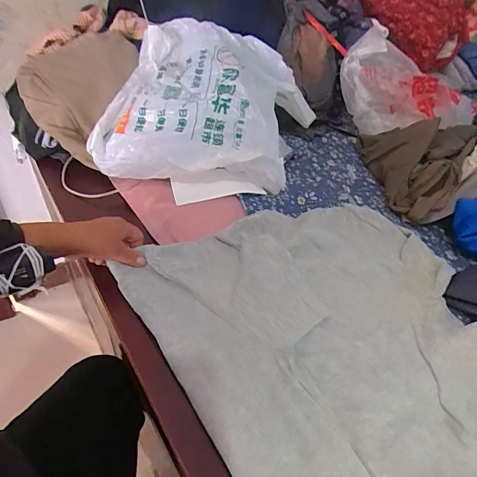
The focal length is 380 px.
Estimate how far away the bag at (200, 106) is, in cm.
66.3
